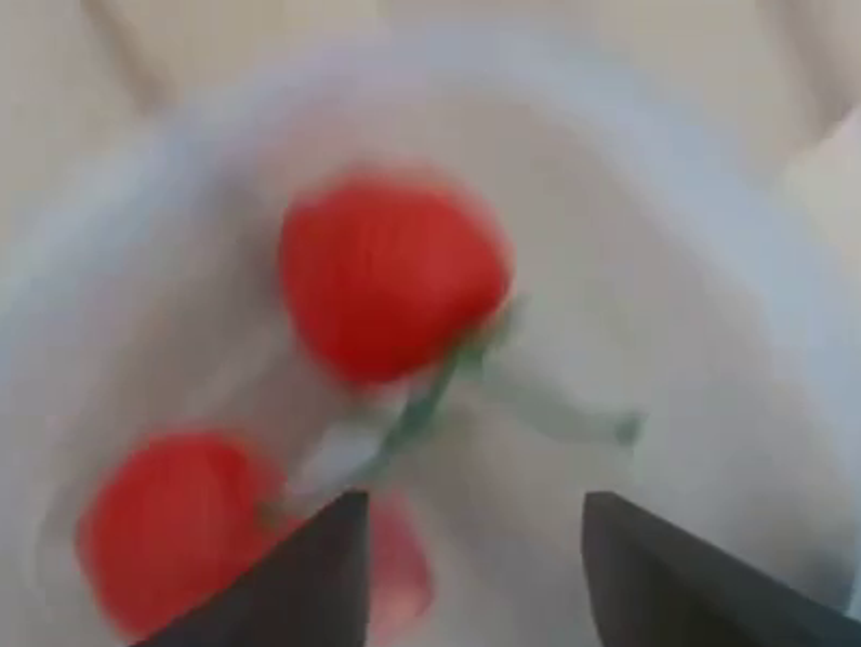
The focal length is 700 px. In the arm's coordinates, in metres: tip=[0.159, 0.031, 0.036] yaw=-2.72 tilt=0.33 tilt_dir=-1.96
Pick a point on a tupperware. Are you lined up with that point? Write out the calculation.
Tupperware: at (773, 282)
Where the gripper would land: (413, 445)
Error right in the image ≈ 0.095 m
Error up in the image ≈ 0.038 m
Image right, in the arm's axes = (cos(yaw), sin(yaw)) = (cos(-2.72), sin(-2.72)) = (-0.912, -0.409)
Image up, in the arm's axes = (-sin(yaw), cos(yaw)) = (0.409, -0.912)
Move = error right × image right + error up × image up = 0.095 × (-0.912, -0.409) + 0.038 × (0.409, -0.912) = (-0.071, -0.074) m
New position = tip + move = (0.159, 0.031) + (-0.071, -0.074) = (0.088, -0.043) m
Length of the move = √((-0.071)² + (-0.074)²) = 0.103 m
Lined up (within 0.02 m)? 0.103 ≥ 0.02, so no
